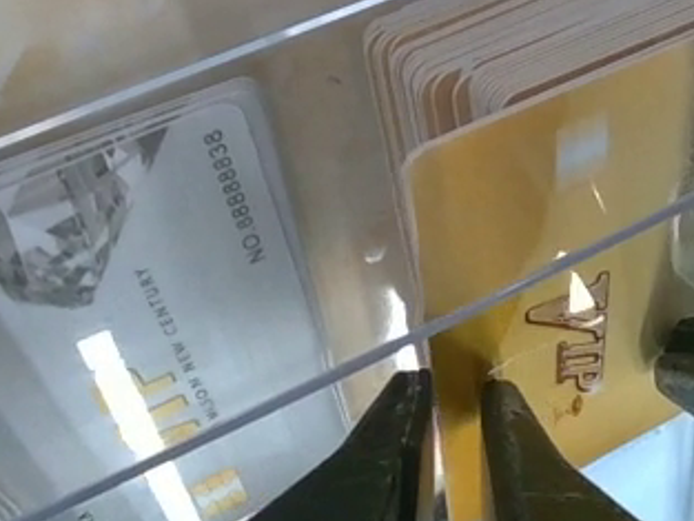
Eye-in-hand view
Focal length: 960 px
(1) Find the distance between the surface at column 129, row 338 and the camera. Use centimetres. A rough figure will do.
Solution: 15 cm
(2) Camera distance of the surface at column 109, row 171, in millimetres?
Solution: 133 mm
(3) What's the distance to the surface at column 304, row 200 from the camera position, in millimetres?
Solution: 158 mm
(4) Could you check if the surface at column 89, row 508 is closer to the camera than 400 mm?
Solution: yes
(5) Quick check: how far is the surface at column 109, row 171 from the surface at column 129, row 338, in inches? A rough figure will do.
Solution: 1 in
